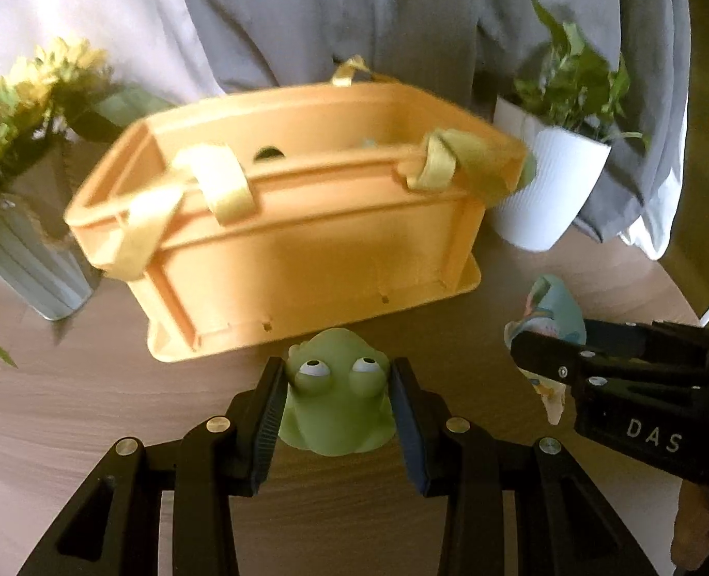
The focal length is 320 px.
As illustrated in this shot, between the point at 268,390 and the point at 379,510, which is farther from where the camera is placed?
the point at 379,510

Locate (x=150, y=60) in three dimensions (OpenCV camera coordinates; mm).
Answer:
(-207, -235, 213)

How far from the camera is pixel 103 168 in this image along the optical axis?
15.1 centimetres

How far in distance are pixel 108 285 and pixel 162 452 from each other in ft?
0.969

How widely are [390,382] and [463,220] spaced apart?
6.09 inches

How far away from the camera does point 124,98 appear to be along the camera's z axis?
208 millimetres

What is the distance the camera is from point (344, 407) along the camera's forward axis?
10.1cm

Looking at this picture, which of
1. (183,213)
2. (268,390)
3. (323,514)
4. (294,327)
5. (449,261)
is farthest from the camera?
(449,261)

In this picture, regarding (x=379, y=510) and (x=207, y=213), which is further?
(x=379, y=510)

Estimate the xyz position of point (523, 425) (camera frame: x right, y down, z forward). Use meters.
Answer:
(0.128, 0.103, 0.199)

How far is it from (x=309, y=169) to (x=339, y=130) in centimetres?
18.9

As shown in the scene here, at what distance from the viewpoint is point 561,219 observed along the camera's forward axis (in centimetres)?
29.6

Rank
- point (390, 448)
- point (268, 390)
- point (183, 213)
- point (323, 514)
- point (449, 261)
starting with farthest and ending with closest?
point (449, 261), point (390, 448), point (323, 514), point (183, 213), point (268, 390)

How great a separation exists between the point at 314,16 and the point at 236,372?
341 millimetres

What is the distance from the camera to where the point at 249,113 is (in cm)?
25.6

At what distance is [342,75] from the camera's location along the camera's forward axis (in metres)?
0.266

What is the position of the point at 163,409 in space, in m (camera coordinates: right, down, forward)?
(-0.139, 0.090, 0.191)

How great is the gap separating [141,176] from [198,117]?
0.085 m

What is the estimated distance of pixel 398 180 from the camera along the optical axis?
16.6 centimetres

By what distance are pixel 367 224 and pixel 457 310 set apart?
127mm

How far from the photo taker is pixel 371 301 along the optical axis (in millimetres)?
250

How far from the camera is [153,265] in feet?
0.497

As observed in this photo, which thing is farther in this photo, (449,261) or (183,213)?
(449,261)
